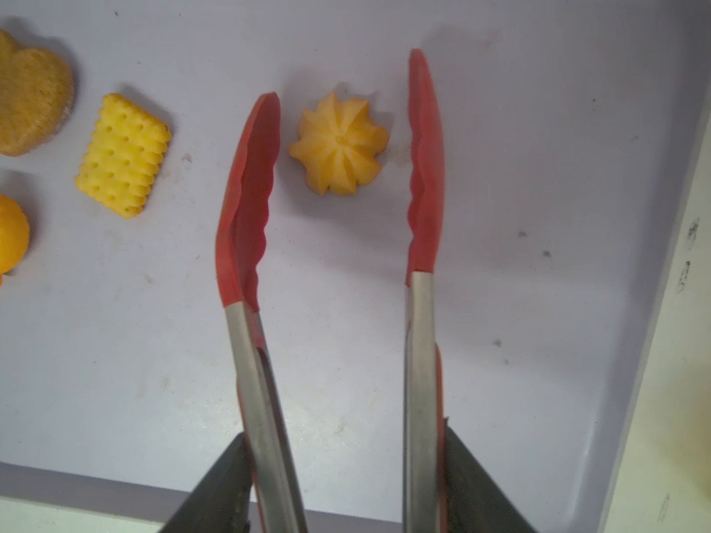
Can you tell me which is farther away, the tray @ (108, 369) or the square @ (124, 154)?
The tray.
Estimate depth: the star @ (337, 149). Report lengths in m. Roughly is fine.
0.13 m.
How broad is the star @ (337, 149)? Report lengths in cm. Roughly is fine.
4 cm.
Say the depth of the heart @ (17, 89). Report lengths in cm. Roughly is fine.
14 cm.
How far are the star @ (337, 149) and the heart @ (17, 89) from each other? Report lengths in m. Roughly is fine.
0.16 m.
